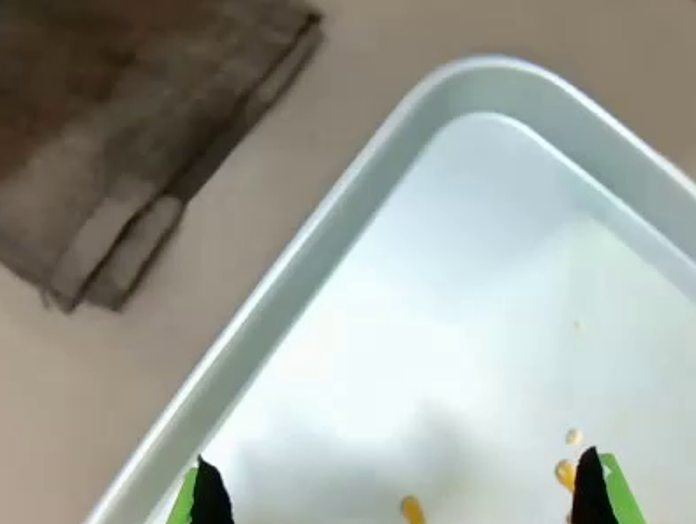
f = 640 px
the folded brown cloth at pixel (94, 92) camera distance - 9.9 inches
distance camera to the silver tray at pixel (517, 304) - 10.2 inches
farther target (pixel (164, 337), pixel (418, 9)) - pixel (418, 9)
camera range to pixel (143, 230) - 9.5 inches
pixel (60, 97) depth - 9.9 inches
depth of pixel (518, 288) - 10.3 inches
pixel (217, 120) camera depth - 9.9 inches
